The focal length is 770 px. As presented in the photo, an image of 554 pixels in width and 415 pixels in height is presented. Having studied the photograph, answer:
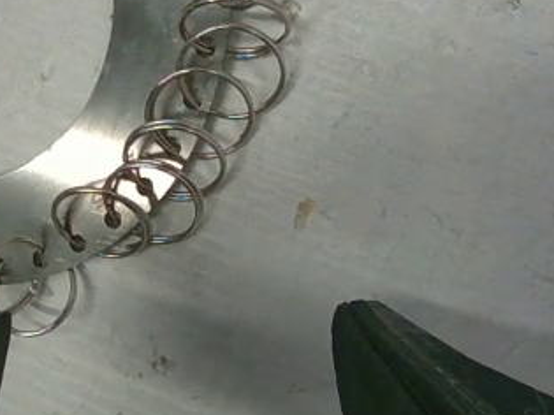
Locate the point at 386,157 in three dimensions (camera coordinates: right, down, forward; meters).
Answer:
(0.022, -0.010, 0.163)

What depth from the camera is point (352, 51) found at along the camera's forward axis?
160mm

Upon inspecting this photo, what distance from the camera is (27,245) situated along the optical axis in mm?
184

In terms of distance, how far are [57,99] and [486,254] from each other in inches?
4.00

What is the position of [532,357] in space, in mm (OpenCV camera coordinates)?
(52, 31, 165)

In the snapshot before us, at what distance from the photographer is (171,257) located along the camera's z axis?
0.18 metres

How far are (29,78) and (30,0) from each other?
1.8 centimetres

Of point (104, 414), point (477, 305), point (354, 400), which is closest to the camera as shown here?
point (354, 400)

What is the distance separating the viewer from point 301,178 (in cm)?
16.7

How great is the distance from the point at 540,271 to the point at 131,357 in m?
0.10

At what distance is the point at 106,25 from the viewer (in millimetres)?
170

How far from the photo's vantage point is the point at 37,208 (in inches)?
7.17

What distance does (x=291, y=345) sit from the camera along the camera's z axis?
0.575 ft

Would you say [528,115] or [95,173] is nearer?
[528,115]

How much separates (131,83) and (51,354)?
0.07m

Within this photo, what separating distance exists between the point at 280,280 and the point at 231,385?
0.096 ft

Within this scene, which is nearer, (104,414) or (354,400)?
(354,400)

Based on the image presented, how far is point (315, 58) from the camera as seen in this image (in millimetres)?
162

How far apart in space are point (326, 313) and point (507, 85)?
61 mm

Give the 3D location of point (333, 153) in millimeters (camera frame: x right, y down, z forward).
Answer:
(11, -11, 165)

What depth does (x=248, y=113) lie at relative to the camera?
0.547 ft

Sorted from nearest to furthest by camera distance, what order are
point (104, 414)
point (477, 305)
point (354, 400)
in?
1. point (354, 400)
2. point (477, 305)
3. point (104, 414)

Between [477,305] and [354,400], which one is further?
[477,305]
